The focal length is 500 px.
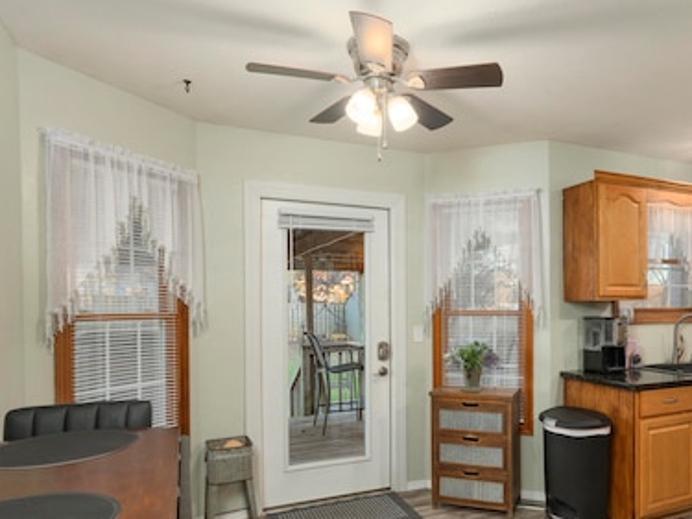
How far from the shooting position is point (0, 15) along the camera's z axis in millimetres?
2382

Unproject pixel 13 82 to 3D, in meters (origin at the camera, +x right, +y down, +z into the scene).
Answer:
(-1.41, -0.76, 2.56)

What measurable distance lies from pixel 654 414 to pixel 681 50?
207 cm

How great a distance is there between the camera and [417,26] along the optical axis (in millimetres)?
2150

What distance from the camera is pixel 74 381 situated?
2790 mm

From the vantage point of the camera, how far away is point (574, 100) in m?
2.74

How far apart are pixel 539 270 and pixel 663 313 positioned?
4.10ft

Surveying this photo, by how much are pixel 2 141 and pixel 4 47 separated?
16.3 inches

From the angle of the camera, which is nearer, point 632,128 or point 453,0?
point 453,0

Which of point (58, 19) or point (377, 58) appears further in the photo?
point (58, 19)

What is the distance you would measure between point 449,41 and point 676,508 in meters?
3.11

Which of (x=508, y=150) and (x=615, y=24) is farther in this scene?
(x=508, y=150)

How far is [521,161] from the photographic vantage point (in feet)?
11.5

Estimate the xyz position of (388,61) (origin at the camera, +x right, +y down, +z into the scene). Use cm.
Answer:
(18, -73, 192)

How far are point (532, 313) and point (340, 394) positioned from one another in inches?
60.9

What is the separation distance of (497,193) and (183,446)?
2.71m

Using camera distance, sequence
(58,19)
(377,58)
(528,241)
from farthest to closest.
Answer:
(528,241), (58,19), (377,58)

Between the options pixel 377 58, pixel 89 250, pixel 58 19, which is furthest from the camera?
pixel 89 250

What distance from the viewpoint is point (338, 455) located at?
364cm

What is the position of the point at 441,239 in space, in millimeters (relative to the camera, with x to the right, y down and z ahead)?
(744, -148, 3678)

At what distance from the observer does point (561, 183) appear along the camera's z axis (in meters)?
3.46

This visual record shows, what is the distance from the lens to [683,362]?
359cm

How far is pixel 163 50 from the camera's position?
2.56 metres
